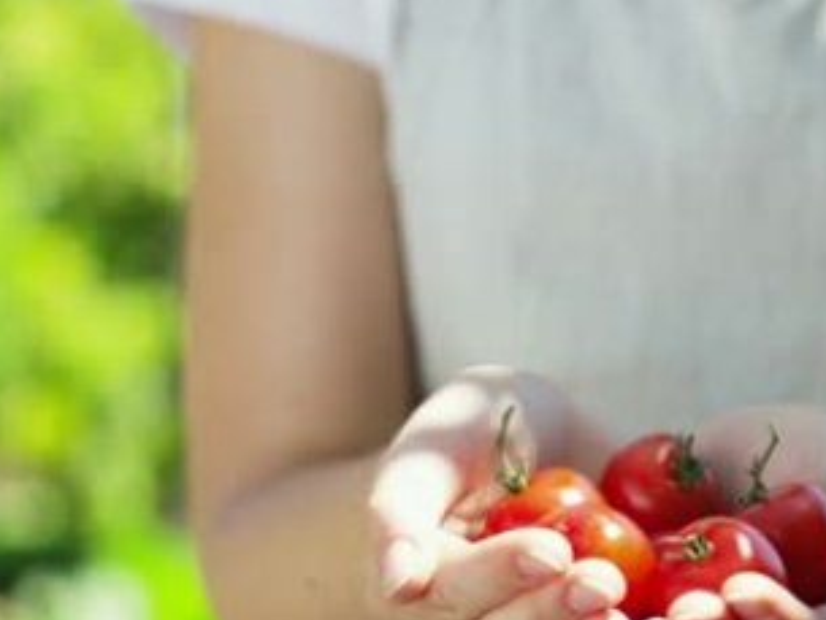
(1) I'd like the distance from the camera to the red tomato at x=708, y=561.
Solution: around 1.44 metres
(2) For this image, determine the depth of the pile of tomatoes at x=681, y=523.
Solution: around 1.49 metres
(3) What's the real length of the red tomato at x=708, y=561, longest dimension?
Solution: around 0.05 metres
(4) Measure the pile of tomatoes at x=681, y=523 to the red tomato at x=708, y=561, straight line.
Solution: around 0.05 metres
